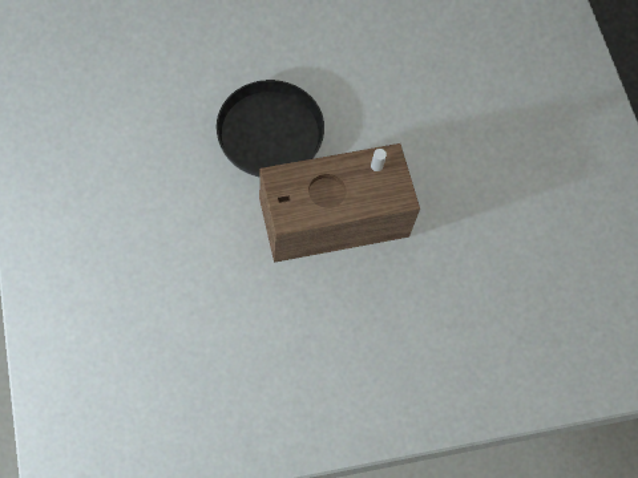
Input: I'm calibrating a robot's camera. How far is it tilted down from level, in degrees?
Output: 66°
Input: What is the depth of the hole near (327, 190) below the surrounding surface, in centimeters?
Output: 0.8 centimetres
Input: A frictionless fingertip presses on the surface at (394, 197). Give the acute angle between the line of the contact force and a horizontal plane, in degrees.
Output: 90°
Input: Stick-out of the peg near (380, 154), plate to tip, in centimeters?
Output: 2.0 centimetres
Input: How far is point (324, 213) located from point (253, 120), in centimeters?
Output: 13.7 centimetres
